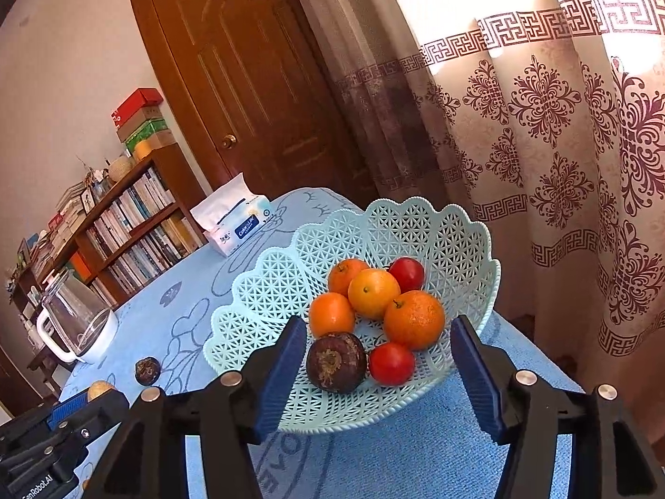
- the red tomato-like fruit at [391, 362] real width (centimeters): 2.8
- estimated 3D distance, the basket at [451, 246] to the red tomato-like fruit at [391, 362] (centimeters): 10.4
